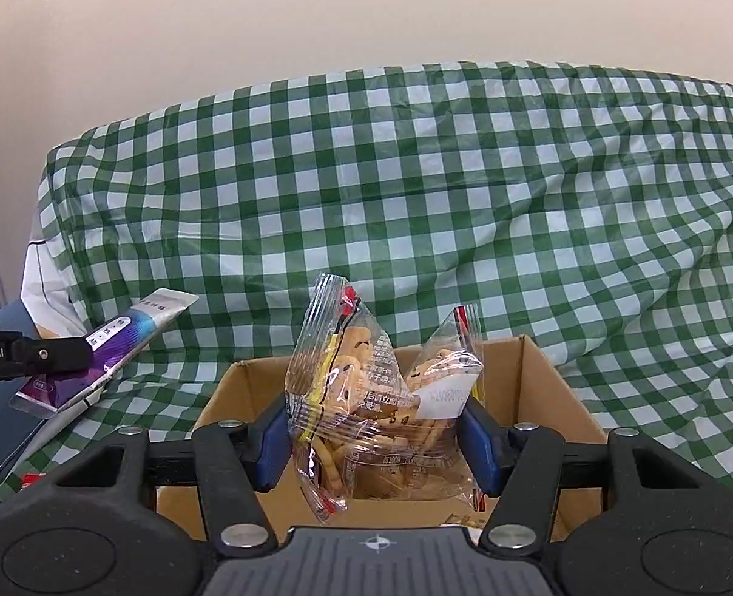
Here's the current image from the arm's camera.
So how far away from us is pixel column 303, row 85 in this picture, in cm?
I'd say 65 cm.
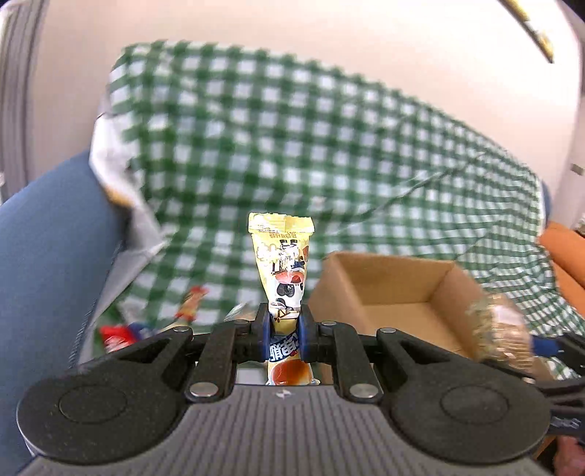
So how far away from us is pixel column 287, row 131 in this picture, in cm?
I'd say 55 cm.
